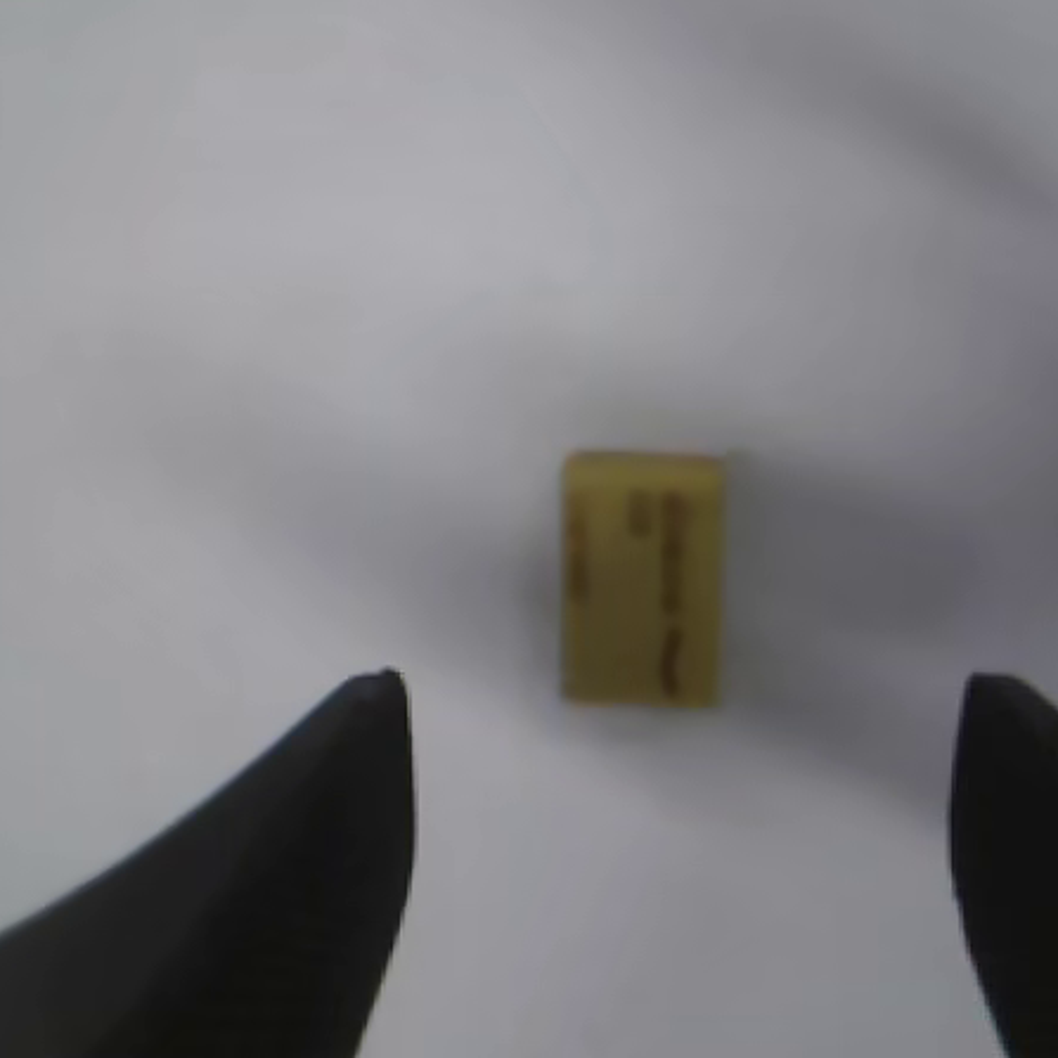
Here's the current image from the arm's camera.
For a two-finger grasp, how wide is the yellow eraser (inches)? 0.8
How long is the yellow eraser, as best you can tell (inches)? 1.3
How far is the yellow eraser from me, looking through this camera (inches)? 5.9
